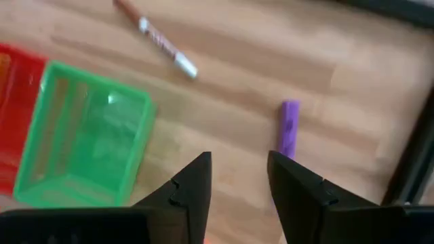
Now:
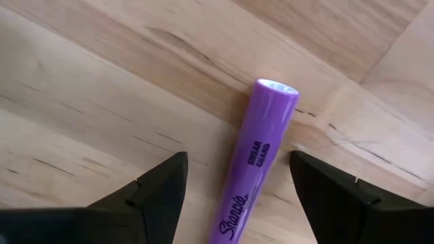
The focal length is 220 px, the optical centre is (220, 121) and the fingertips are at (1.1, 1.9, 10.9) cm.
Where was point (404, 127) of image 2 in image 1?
[352, 108]
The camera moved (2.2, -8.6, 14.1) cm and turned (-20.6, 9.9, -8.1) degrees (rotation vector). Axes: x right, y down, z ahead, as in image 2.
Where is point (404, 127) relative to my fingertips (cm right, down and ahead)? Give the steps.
Same point in image 1: (352, 108)
Lens distortion: small
Corrected for the turn = (352, 108) rotated by (20.6, -9.9, 8.1) degrees = (318, 45)
Disparity in x = 318 - 404 = -86 px
Pixels from centre = 318 - 220 = 98 px
Depth = (focal length · move right - pixels from centre · move ahead) / disparity = (220 · 2.2 - 98 · 14.1) / (-86) = (484 - 1381.8) / (-86) = -897.8 / (-86) = 10.4 cm
Right of the camera = (x - centre x) · depth / focal length = (404 - 220) · 10.4 / 220 = 8.7 cm
Down from the camera = (y - centre y) · depth / focal length = (127 - 121) · 10.4 / 220 = 0.3 cm
From the fingertips = (right, down, depth) - fingertips = (8.7, 0.3, 10.4) - (1.1, 1.9, 10.9) = (7.6, -1.6, -0.5) cm
Is that point where the fingertips would close? no
